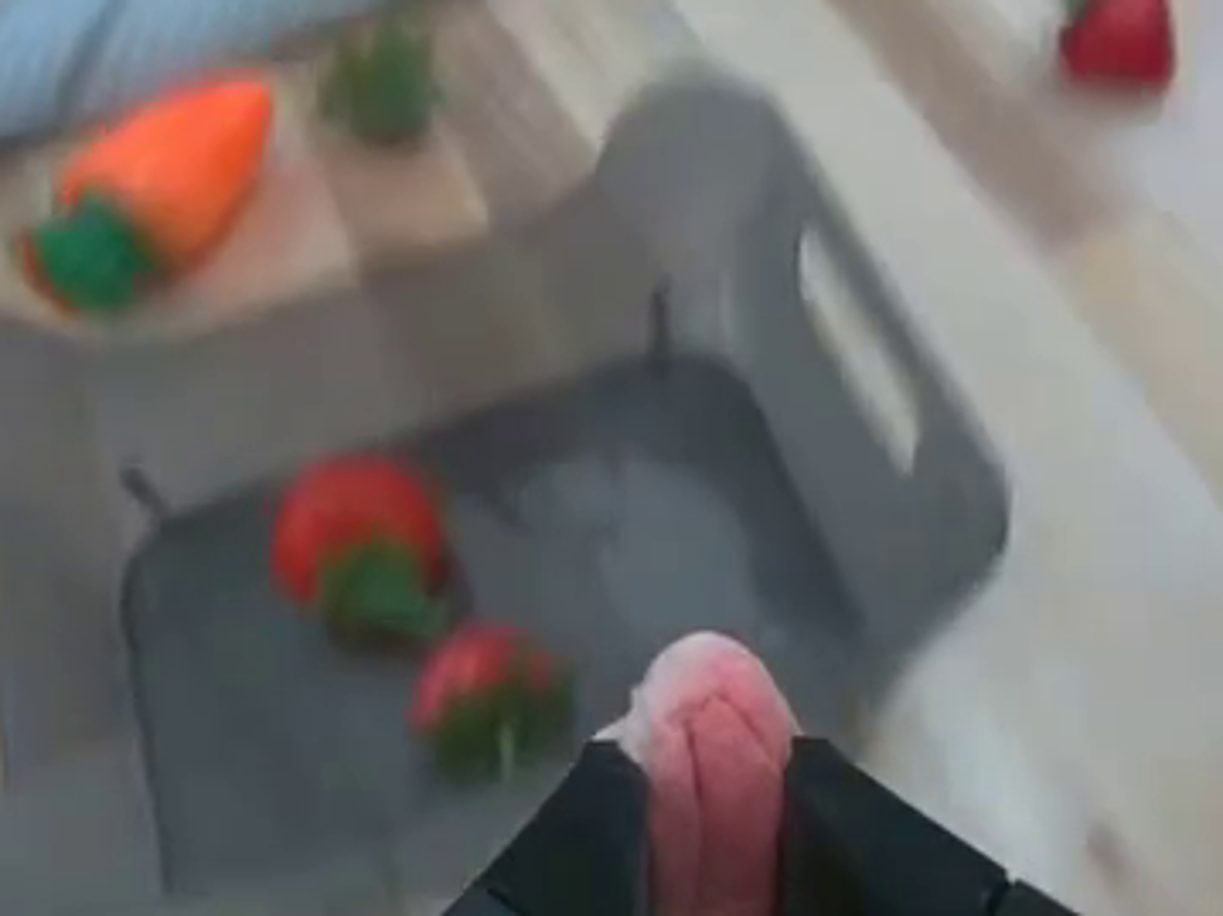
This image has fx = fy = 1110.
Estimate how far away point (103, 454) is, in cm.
27.2
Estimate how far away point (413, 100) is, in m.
0.345
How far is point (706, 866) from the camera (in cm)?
9.7
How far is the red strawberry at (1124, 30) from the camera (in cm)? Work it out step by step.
Physical size ≈ 2.9 cm
Edge pixels: (1064, 30), (1173, 30)
Size in the image = 1173 − 1064 = 109 px
Depth = focal length × physical size / size in the image = 1110 × 2.9 / 109 = 29.5 cm
